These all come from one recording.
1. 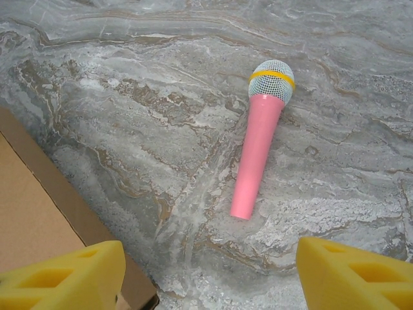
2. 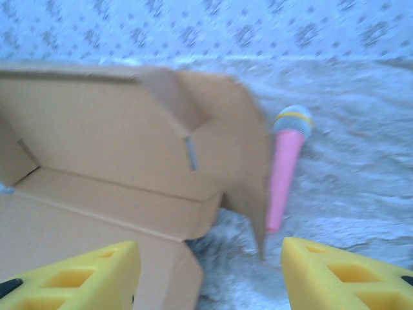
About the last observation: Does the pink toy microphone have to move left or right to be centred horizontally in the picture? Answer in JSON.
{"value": "left"}

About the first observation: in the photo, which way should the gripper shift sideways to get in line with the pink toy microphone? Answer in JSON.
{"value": "right"}

